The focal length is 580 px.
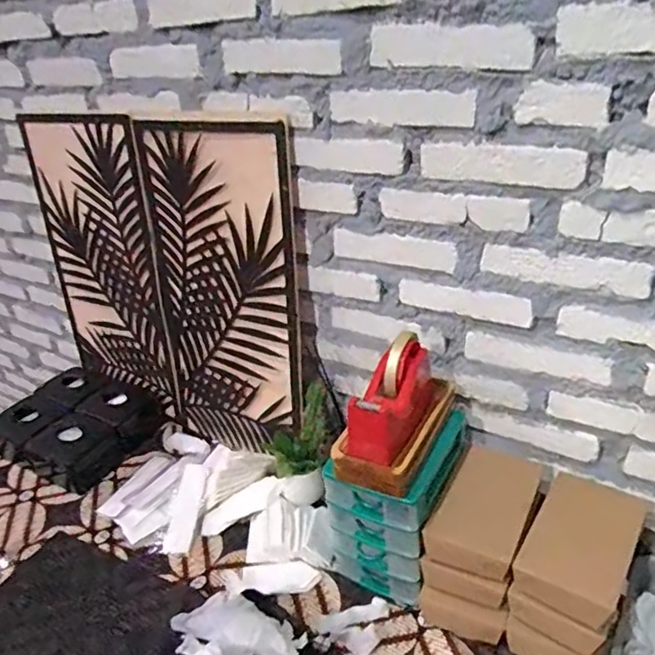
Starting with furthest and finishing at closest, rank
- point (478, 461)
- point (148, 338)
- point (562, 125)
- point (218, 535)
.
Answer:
point (148, 338) > point (218, 535) > point (478, 461) > point (562, 125)

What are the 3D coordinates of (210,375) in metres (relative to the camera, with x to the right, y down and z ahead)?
(-0.219, 0.090, 1.078)

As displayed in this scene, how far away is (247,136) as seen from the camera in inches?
33.33

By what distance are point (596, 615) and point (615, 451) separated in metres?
0.233

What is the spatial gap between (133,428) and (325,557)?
52.4cm

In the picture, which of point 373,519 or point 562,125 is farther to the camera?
point 373,519

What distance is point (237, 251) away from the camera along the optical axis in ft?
3.095

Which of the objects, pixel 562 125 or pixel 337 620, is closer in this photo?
pixel 562 125

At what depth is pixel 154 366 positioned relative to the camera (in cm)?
119.7

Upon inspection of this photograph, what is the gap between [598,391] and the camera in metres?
0.759

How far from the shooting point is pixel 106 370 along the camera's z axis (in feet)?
4.187

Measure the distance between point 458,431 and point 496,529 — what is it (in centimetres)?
13.7

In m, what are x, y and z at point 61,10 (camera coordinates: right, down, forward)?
(-0.419, -0.498, 0.934)

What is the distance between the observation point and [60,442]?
1140 millimetres

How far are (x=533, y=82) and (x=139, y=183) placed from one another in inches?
26.33

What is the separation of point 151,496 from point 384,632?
477 mm

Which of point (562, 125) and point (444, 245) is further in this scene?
point (444, 245)

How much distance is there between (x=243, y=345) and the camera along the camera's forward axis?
3.387ft

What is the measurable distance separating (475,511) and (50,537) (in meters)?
0.711

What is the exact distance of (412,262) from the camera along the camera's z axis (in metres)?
0.823

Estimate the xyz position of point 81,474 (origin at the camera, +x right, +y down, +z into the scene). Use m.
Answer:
(-0.486, 0.291, 1.133)

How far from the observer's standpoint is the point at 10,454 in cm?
115.6

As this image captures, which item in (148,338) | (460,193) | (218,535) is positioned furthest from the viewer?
(148,338)
